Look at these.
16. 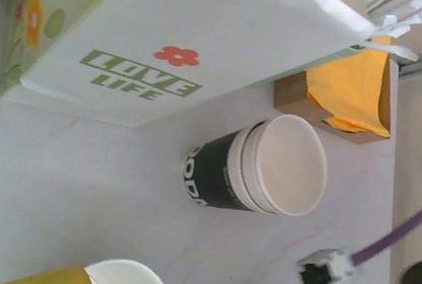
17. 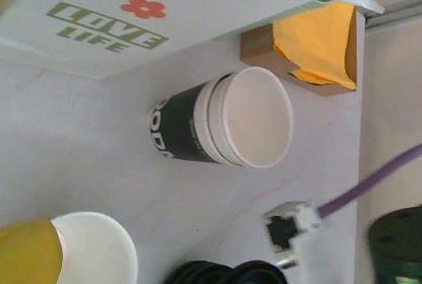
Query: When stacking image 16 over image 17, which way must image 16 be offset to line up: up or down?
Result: Up
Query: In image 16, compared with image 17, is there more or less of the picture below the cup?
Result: Less
